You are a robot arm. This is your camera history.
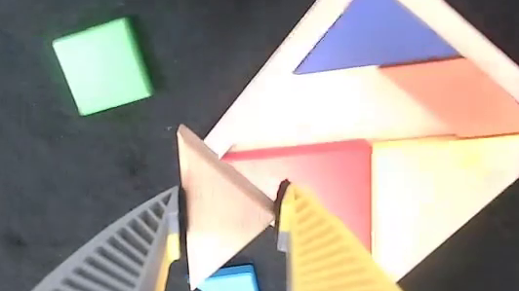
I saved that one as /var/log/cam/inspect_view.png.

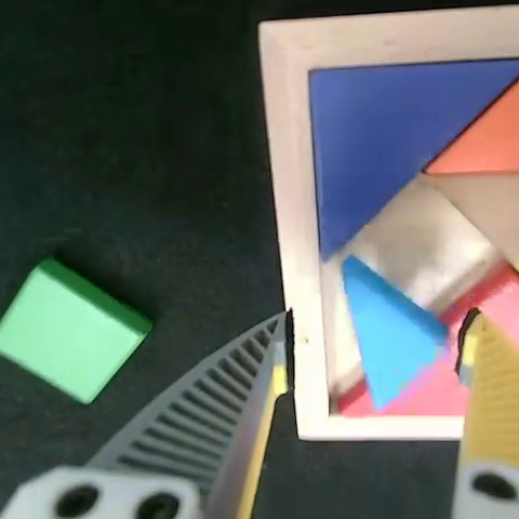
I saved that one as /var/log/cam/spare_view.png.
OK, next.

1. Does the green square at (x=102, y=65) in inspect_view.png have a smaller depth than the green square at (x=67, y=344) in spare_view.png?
no
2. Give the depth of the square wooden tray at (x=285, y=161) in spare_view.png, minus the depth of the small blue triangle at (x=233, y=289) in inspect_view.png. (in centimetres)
-10.5 centimetres
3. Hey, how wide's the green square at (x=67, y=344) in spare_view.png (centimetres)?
3.6 centimetres
